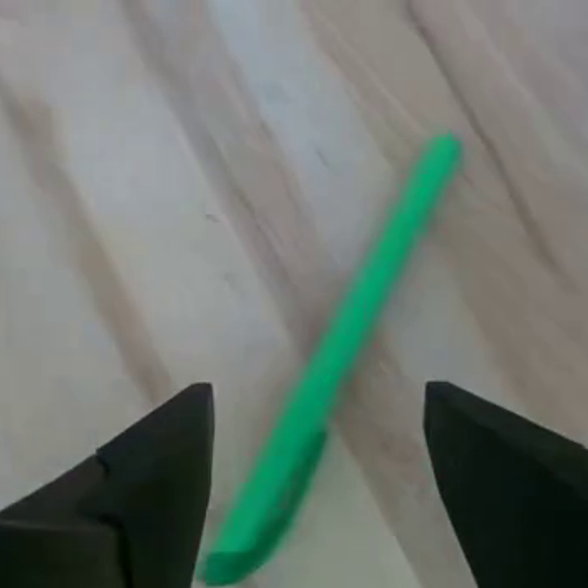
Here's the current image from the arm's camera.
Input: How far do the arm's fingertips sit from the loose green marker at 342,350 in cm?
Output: 4.5 centimeters
